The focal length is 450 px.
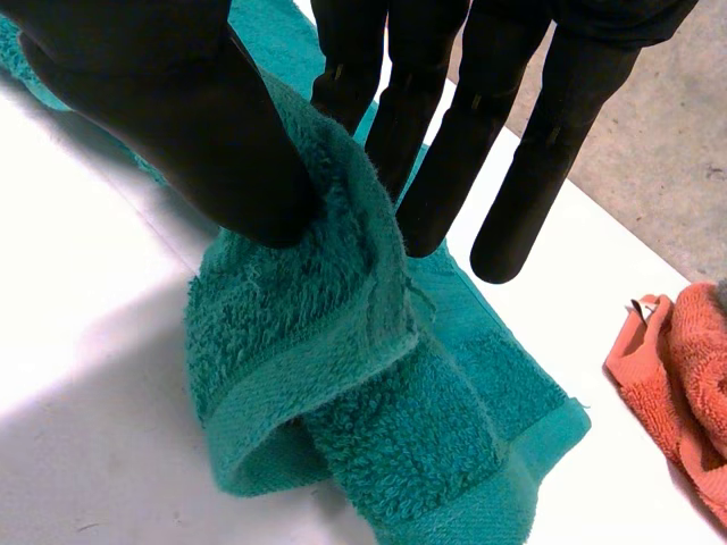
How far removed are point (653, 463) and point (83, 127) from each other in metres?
0.315

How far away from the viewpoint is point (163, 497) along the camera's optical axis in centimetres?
11.2

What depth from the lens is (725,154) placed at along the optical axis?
19.49 inches

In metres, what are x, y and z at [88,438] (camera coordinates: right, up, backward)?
(-0.069, -0.043, -0.113)

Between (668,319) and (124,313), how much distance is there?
35.3cm

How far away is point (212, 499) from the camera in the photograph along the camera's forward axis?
0.118 metres

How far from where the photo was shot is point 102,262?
14.8 centimetres

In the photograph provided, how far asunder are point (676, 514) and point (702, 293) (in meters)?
0.195

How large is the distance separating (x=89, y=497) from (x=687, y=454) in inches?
10.55

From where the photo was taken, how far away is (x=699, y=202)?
521 millimetres

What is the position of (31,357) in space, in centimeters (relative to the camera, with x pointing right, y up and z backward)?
(-8.8, -2.4, -11.9)

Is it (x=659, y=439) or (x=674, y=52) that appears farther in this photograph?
(x=674, y=52)

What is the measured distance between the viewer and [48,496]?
0.334 feet

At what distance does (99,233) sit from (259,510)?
107 millimetres

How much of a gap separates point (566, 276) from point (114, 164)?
30.9cm

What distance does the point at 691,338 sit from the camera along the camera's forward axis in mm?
249

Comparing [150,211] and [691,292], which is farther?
[691,292]

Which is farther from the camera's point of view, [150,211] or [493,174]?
[493,174]

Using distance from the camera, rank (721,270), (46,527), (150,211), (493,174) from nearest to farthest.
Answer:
(46,527) → (150,211) → (493,174) → (721,270)

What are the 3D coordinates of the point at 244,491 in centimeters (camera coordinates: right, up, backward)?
(-3.0, -5.8, -11.7)

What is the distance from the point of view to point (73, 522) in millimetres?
101

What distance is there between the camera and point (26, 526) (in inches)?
3.81

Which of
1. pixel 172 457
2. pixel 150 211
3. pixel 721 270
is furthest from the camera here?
pixel 721 270
